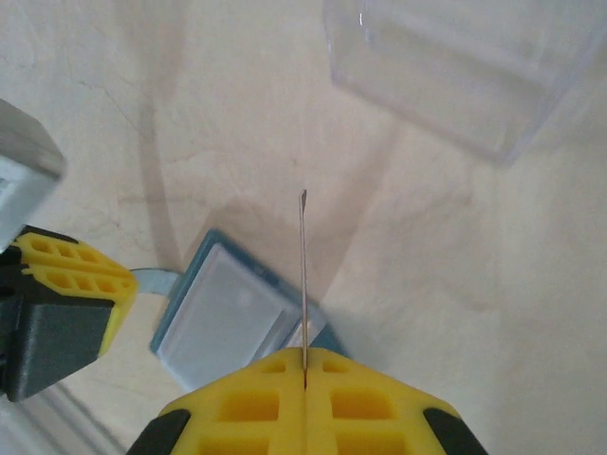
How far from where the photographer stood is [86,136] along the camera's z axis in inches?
11.18

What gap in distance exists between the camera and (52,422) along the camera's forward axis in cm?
31.4

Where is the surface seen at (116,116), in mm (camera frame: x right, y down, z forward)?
(-134, -83, 272)

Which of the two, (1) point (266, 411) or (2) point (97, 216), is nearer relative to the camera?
(1) point (266, 411)

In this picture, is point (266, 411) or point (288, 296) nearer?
point (266, 411)

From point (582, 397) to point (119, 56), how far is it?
346 mm

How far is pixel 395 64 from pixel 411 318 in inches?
5.33

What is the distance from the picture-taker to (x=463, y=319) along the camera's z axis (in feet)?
0.62

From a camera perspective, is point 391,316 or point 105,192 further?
point 105,192

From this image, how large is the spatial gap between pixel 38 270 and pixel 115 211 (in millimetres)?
125

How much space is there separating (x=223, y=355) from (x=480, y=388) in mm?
147

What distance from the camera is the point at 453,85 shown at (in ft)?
0.61

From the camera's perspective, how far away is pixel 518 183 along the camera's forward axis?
177 mm

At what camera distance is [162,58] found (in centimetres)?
25.3

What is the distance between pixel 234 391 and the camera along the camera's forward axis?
0.07 m

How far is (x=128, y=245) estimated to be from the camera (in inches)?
10.75

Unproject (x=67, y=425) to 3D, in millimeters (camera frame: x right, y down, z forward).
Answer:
(-192, 163, 307)

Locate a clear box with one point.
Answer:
[455, 66]
